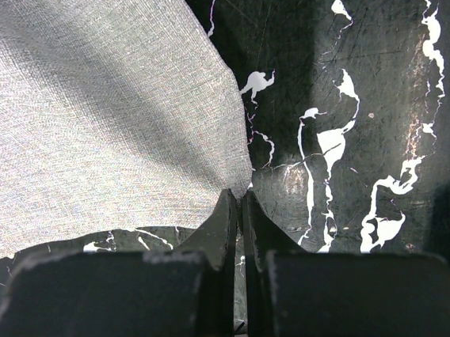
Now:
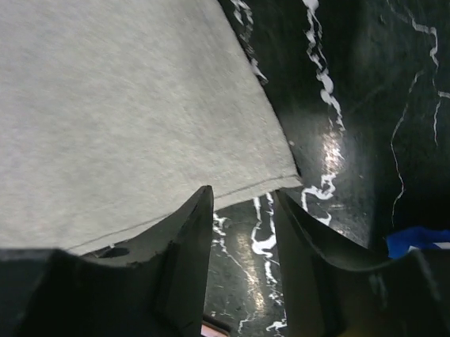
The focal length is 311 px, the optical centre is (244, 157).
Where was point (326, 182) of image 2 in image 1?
[408, 170]
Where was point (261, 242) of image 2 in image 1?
hidden
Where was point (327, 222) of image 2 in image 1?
[399, 225]
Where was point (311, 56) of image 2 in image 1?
out of view
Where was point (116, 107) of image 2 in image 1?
[124, 61]
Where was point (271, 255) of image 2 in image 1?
hidden
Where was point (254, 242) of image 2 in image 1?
hidden
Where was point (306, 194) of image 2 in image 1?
[379, 187]
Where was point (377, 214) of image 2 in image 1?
out of view
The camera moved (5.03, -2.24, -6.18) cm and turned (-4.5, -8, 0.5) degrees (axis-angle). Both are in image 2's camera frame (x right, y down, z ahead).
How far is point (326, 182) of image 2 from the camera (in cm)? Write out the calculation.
Match in image 1: (408, 170)
Lens distortion: small
Corrected for the turn = (408, 170) rotated by (4.5, 8, -0.5) degrees = (468, 144)
Parallax in x = 468 - 326 = 142 px
Pixels from centre = 468 - 244 = 224 px
Depth = (focal length * move right - pixels from centre * move ahead) / parallax = (311 * 5.03 - 224 * (-6.18)) / 142 = (1564.33 - (-1384.32)) / 142 = 2948.65 / 142 = 20.8 cm
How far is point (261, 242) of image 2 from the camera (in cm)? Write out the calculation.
Match in image 1: hidden, so can't triangulate
Depth by eye ≈ 24.3 cm
